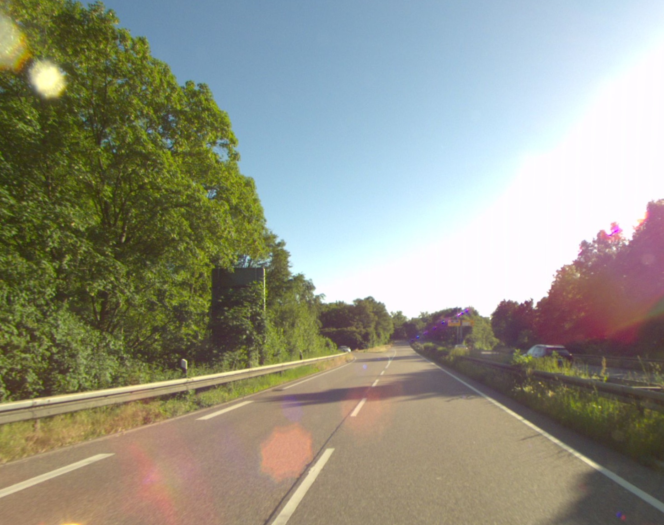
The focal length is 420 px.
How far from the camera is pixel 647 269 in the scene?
95.0ft

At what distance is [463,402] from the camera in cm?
1026

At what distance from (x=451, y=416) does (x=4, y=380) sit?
9.24 m

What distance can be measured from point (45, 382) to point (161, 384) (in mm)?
2429

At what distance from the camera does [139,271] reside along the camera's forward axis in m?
15.6

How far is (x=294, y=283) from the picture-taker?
58.3m

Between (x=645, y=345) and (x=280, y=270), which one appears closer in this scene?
(x=645, y=345)

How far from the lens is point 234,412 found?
1082cm

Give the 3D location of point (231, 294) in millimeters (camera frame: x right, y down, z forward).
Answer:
(-3679, 1361, 16994)

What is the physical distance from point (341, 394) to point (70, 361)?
7.23 metres

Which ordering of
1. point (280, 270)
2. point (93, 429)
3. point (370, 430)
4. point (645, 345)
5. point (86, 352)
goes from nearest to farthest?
1. point (370, 430)
2. point (93, 429)
3. point (86, 352)
4. point (645, 345)
5. point (280, 270)

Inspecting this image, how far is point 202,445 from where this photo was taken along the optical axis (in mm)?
7260

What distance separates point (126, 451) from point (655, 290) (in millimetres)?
34482

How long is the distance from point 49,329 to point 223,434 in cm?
547

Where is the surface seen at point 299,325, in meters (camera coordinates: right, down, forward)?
(-2.36, 5.25, 34.62)

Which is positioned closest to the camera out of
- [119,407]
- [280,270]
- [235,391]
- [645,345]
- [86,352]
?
[119,407]

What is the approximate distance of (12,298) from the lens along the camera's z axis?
10.9 meters

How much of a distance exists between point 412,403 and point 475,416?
264 centimetres

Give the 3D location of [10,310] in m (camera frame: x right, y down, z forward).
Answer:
(-6.87, 1.18, 10.41)

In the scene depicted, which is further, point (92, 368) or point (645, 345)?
point (645, 345)

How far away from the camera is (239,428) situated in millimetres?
8661

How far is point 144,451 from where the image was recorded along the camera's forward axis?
23.3ft

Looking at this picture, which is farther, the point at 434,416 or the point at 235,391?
the point at 235,391
